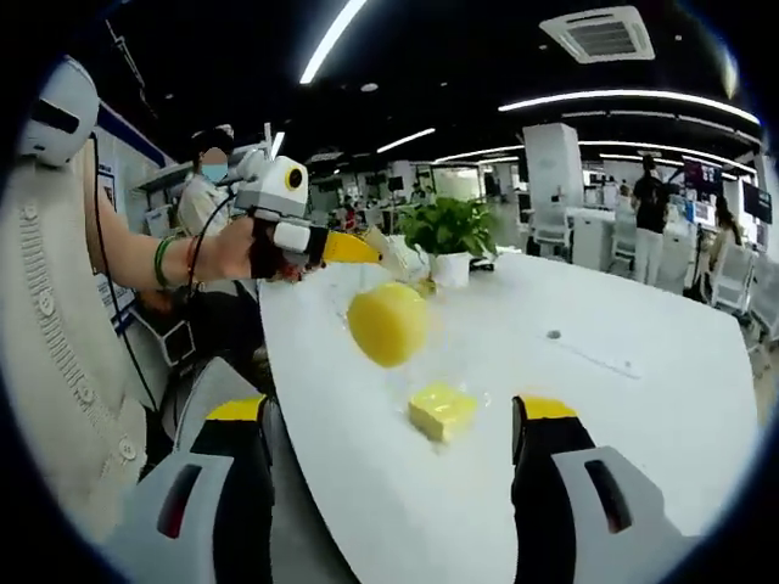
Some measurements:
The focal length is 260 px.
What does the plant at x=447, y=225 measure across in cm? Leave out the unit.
18
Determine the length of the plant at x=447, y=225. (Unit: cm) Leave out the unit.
33
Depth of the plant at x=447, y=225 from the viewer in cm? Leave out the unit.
80
